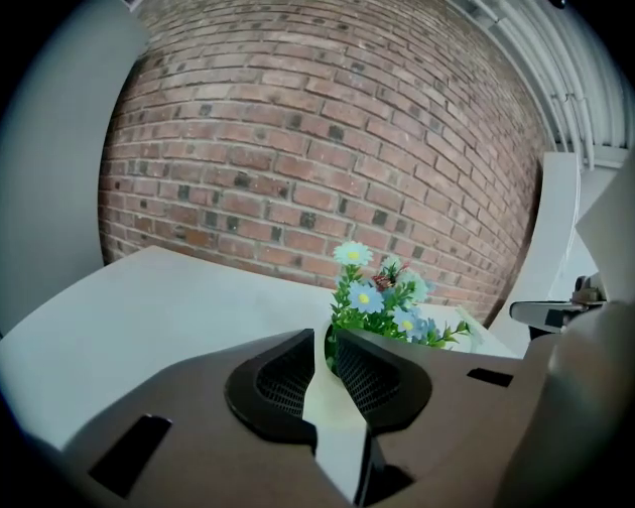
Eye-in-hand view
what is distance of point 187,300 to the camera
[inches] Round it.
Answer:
9 inches
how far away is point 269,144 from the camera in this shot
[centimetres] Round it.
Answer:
32 centimetres
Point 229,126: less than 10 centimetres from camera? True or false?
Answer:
false
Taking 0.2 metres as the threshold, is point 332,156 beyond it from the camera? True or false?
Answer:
true
